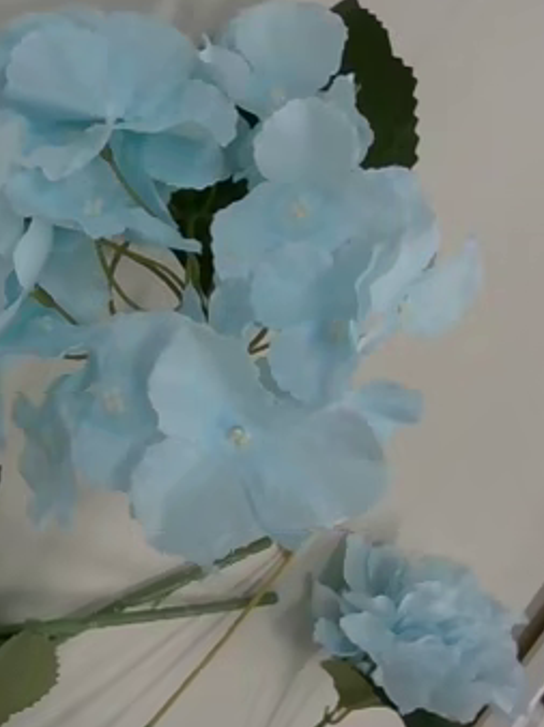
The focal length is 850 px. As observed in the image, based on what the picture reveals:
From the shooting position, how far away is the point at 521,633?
70.8 centimetres

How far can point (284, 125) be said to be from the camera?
0.213 metres

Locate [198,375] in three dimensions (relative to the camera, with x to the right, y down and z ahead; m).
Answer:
(-0.018, 0.003, 0.207)

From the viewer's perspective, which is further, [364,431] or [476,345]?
[476,345]

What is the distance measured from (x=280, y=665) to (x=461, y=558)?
0.521 feet

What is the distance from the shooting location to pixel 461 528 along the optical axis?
55.4 centimetres

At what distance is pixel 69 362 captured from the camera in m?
0.296

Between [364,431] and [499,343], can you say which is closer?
[364,431]

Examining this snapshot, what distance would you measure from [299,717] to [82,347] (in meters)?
0.381

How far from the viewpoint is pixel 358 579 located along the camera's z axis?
465 millimetres

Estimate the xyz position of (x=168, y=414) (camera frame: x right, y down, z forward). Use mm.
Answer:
(-25, 12, 204)

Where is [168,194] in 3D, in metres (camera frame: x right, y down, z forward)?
(-0.030, -0.048, 0.241)

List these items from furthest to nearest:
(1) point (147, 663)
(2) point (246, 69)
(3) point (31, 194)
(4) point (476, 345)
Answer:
(4) point (476, 345) → (1) point (147, 663) → (2) point (246, 69) → (3) point (31, 194)

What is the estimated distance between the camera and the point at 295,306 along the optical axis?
221 mm

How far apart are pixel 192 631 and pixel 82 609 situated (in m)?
0.077

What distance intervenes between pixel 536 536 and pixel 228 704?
29.1 centimetres

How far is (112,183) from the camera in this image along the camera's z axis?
0.728 feet

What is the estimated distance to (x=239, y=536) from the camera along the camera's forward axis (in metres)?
0.212

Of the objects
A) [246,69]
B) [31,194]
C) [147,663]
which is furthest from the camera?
[147,663]

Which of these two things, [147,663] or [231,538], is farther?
[147,663]

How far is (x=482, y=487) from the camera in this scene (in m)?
0.551

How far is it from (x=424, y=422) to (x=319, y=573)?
0.331ft

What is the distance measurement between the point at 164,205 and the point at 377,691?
0.973 ft
